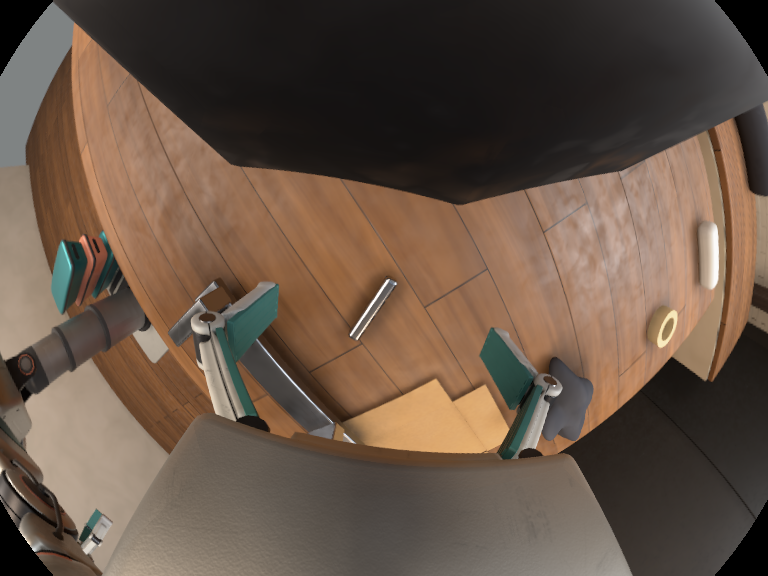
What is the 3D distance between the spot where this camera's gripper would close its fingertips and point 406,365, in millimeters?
226

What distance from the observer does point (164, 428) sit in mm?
1654

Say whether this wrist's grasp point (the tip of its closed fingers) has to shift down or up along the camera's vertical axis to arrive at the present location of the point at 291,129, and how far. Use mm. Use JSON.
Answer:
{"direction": "up", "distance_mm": 68}

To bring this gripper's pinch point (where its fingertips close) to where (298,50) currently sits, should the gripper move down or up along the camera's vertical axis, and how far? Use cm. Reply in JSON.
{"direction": "up", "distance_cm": 6.3}

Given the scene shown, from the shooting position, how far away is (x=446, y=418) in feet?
1.323

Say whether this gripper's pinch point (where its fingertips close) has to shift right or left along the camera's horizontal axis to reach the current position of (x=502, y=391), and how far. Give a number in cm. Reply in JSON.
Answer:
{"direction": "right", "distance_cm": 6.9}

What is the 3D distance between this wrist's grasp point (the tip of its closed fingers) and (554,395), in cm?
11.2

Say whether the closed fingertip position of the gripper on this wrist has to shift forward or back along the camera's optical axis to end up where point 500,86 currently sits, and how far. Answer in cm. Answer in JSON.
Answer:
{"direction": "back", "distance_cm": 13.9}

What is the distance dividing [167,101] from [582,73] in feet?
0.303

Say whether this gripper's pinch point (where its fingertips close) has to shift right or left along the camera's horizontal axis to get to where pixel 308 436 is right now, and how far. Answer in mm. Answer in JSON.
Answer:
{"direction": "left", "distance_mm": 18}

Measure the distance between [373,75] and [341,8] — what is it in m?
0.016

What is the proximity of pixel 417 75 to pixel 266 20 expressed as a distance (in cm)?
2.7

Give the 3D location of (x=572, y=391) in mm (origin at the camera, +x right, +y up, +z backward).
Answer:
(305, -168, -329)

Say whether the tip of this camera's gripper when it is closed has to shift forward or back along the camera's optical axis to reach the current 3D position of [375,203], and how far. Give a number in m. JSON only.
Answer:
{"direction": "forward", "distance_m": 0.138}

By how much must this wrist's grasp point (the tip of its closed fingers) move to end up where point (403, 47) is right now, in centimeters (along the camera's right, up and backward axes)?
(0.2, 5.9, 14.3)

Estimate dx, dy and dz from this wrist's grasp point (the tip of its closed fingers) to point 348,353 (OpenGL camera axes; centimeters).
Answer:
(-5.1, -7.1, -19.8)

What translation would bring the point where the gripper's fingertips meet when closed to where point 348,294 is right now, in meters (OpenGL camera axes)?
(-0.047, 0.014, -0.172)

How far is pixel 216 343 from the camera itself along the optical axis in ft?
0.297

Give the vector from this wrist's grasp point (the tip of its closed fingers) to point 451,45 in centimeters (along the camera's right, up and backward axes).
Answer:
(0.9, 5.7, 14.5)

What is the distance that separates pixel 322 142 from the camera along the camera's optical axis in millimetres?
70
